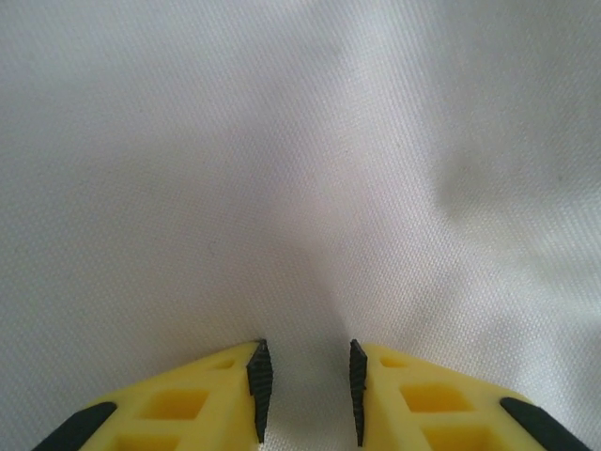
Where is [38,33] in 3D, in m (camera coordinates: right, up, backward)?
(-0.056, 0.041, -0.078)

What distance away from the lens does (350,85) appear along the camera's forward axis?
0.321 feet

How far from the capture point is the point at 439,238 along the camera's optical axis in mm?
106

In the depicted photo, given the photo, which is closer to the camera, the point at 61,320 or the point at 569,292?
the point at 61,320

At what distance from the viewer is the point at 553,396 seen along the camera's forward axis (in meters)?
0.118

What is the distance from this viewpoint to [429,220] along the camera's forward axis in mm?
105

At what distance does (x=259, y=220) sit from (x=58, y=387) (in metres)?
0.059

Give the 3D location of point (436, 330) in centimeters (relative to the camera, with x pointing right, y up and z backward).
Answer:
(3.9, -3.1, -10.7)

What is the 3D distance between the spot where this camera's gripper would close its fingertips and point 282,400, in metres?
0.014

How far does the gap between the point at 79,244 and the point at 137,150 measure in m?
0.025

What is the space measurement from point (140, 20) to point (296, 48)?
3.7cm

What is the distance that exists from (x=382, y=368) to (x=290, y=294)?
0.100ft

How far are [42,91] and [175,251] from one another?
0.044m

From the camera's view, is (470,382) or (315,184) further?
(315,184)

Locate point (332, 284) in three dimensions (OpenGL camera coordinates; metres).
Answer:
(0.008, -0.016, -0.099)

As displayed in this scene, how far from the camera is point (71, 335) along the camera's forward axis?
82mm

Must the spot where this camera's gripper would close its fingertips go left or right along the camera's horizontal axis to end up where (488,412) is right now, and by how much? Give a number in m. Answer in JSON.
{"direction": "right", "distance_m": 0.029}

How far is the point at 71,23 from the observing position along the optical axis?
80 millimetres

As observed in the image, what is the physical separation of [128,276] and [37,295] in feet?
0.062

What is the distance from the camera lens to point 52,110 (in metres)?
0.079

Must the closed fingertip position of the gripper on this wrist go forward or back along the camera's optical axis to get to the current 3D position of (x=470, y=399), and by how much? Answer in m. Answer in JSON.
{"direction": "back", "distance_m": 0.030}

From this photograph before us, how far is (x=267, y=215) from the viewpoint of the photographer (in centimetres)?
9.3

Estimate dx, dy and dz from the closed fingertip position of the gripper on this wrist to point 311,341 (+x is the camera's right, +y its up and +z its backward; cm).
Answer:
(0.1, 0.3, -0.5)

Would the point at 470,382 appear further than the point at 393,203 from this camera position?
No

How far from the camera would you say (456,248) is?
10.8cm
